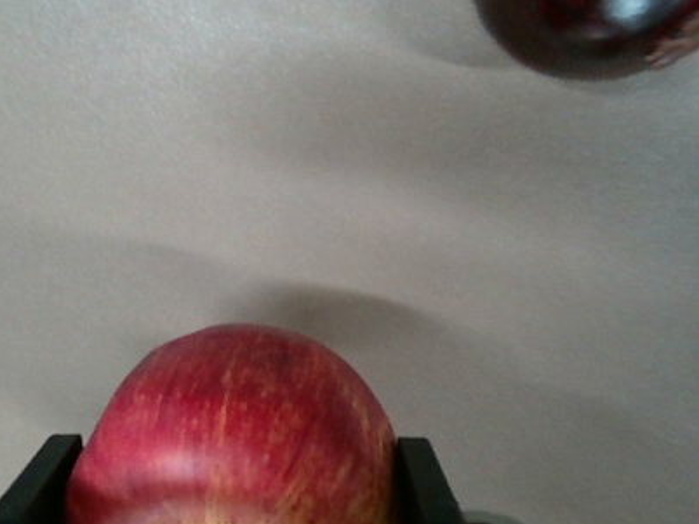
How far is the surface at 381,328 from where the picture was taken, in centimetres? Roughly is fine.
20 centimetres

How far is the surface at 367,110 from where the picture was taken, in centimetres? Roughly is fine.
19 centimetres

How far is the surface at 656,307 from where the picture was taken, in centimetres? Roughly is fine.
20 centimetres

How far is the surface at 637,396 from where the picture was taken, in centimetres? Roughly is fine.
20 centimetres

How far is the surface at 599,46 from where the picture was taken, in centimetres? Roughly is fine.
14 centimetres

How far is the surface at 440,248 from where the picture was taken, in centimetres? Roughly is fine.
20 centimetres

